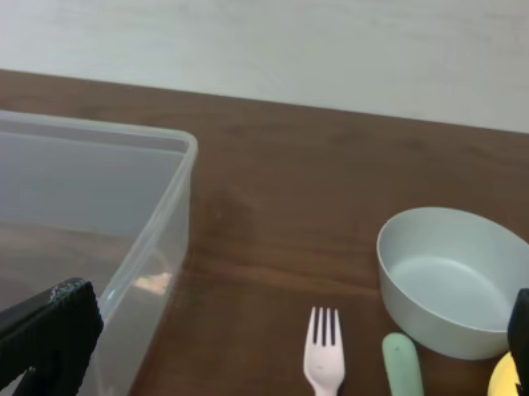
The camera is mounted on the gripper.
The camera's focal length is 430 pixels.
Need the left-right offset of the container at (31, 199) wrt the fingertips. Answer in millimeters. 221 millimeters to the left
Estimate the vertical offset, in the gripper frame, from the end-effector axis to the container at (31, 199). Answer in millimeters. 103 millimeters down
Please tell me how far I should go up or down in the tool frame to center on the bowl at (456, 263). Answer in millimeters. 154 millimeters down
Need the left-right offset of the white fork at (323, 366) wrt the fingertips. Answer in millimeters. 15 millimeters to the right
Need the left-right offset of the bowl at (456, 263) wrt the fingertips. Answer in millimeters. 130 millimeters to the right
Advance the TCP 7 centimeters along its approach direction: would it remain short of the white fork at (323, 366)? Yes
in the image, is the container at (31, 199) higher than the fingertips Yes
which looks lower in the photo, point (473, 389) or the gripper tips Point (473, 389)
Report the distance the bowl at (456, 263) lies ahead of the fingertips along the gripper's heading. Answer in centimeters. 22.0 centimeters
